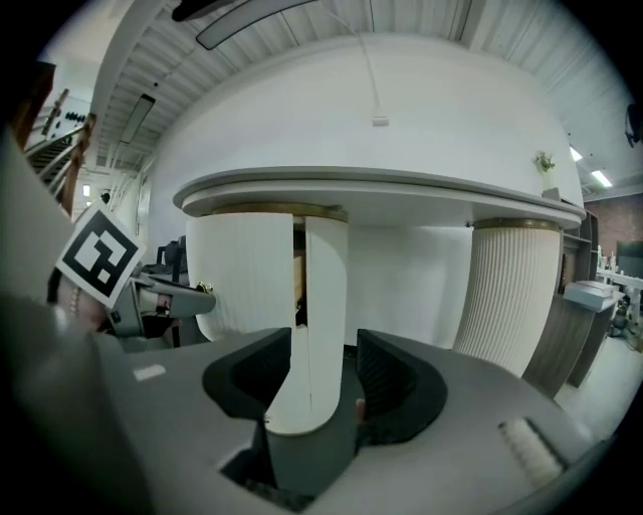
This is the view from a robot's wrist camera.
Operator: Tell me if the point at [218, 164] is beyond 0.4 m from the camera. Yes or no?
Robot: Yes
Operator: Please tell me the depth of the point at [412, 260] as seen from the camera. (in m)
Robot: 0.647 m
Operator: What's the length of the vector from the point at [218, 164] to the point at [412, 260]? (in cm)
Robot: 145.9 cm
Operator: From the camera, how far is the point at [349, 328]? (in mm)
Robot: 759 mm
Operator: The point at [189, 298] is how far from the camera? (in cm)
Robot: 14.3 cm
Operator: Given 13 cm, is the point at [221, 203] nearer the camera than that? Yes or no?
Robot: No
